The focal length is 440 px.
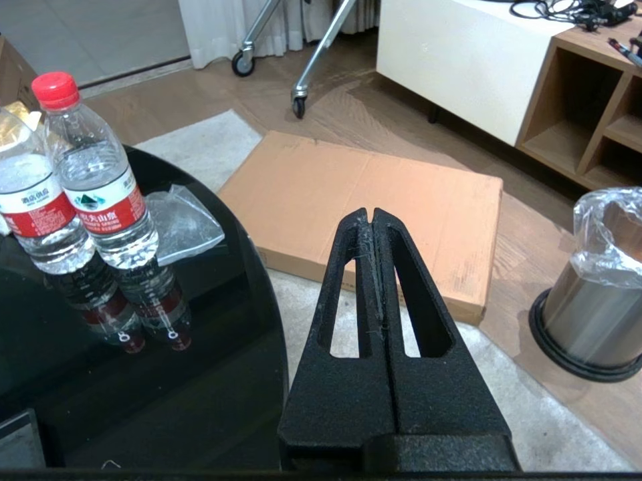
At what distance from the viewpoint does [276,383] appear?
389 mm

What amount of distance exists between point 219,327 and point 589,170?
1.075 metres

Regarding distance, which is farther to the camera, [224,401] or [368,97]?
[368,97]

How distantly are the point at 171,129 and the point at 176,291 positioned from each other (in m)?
1.293

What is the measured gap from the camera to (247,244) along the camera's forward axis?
1.694 ft

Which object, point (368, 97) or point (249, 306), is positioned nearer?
point (249, 306)

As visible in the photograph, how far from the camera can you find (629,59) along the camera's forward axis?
35.75 inches

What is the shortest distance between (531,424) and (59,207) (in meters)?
0.822

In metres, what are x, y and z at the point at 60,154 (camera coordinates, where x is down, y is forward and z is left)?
(-0.073, 0.388, 0.223)

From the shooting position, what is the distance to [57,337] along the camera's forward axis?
1.438 ft

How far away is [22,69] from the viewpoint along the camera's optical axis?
135.9 cm

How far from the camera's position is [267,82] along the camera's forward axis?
1.879 metres

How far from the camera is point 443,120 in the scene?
161.5cm

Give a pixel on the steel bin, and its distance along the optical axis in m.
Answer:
(626, 294), 0.705 m

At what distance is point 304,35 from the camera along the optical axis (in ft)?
6.968

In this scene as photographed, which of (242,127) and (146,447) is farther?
(242,127)

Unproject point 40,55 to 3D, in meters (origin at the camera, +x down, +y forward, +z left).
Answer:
(-0.808, 1.983, 1.224)

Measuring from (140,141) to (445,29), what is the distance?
1.055 meters
